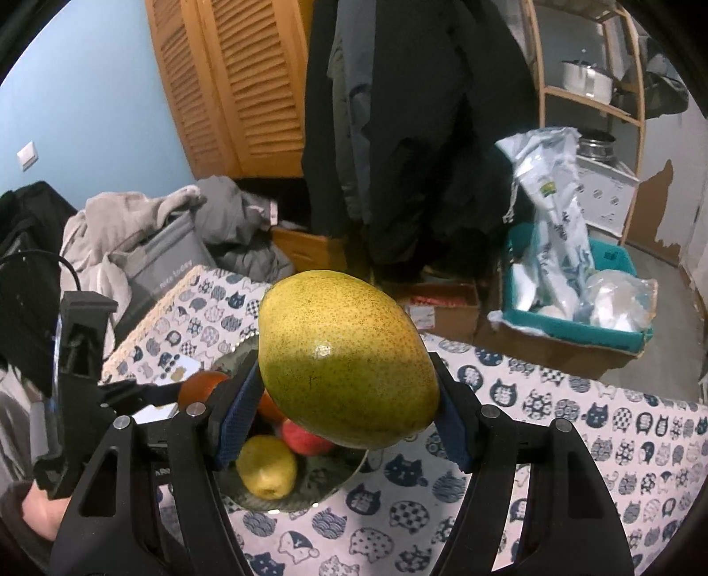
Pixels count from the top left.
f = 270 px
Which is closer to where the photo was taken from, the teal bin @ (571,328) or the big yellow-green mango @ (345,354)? The big yellow-green mango sits closer.
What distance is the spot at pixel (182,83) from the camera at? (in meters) Looks like 0.669 meters.
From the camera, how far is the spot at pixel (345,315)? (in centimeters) It's roughly 8.3 centimeters from the lens.
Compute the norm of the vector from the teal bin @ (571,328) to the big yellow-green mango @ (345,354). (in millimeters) I get 463 millimeters.
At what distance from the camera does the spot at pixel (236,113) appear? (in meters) Roughly 0.675 meters.
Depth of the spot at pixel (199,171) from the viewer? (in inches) Depth: 38.8 inches.
